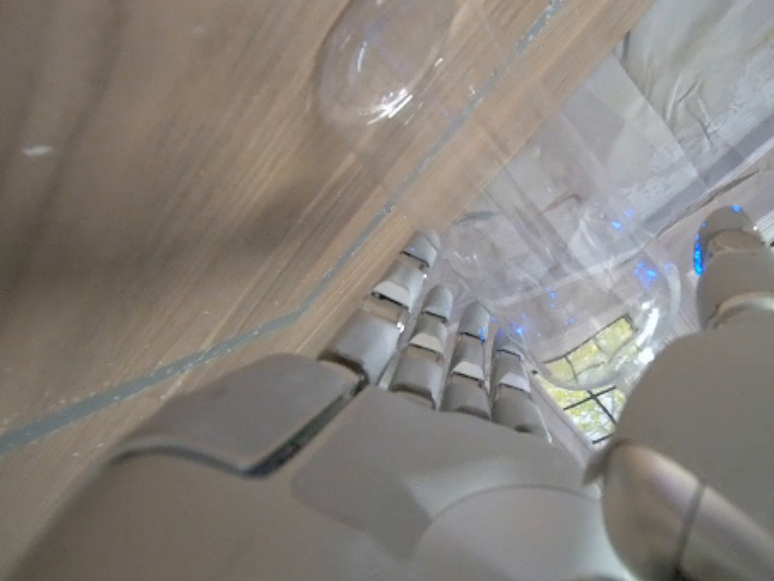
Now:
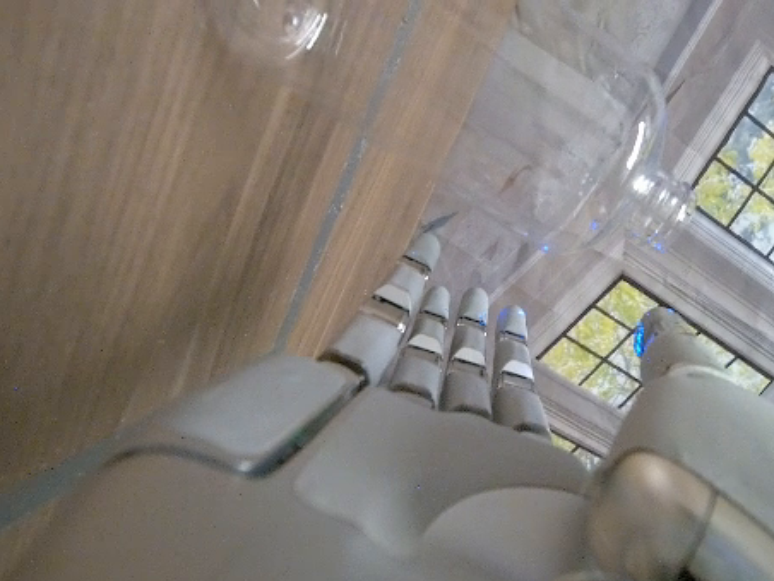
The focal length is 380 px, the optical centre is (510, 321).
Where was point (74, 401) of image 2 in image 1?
[130, 352]
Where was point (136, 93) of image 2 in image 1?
[239, 161]
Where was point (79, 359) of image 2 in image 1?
[142, 326]
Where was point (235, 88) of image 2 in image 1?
[321, 144]
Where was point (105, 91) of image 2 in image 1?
[216, 164]
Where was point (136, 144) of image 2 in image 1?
[228, 192]
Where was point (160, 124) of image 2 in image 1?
[251, 177]
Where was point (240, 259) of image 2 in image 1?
[289, 253]
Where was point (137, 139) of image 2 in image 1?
[230, 189]
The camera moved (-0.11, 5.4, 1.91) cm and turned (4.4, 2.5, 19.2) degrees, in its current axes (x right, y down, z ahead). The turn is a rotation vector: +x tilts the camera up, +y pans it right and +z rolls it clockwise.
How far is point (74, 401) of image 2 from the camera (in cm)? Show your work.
Match in image 1: (130, 352)
Lens distortion: small
Without the rotation = (130, 352) rotated by (-4.4, -2.5, -19.2) degrees = (125, 519)
Shift in y = 519 − 401 = 118 px
Pixels from centre = 519 − 321 = 198 px
Depth = (focal length × move down − pixels from centre × move ahead) ÷ shift = (380 × 5.4 − 198 × 1.91) ÷ 118 = (2052 − 378.18) ÷ 118 = 1673.82 ÷ 118 = 14.2 cm
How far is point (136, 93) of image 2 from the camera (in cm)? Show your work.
Match in image 1: (239, 161)
Lens distortion: small, but non-square pixels can throw off triangulation
Depth by eye ≈ 10.9 cm
